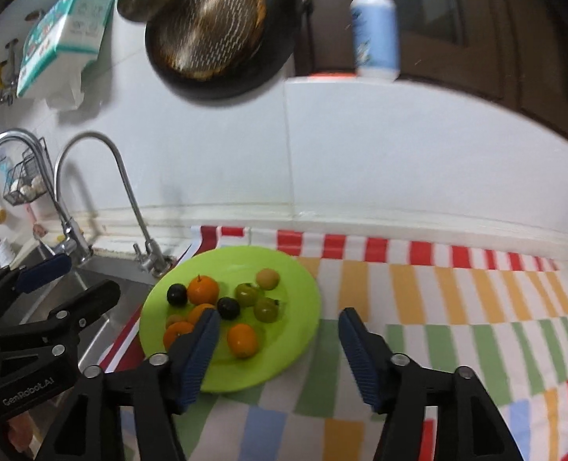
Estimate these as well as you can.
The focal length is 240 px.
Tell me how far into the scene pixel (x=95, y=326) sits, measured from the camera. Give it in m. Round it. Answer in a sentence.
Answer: It's about 0.28 m away.
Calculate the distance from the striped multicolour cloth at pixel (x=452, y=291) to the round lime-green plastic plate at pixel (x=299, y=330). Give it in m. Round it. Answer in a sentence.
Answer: My estimate is 0.22 m.
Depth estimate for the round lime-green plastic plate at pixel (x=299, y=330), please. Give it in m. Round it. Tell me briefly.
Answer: 0.23 m from the camera.
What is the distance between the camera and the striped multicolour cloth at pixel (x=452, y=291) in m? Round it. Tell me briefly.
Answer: Estimated at 0.27 m.
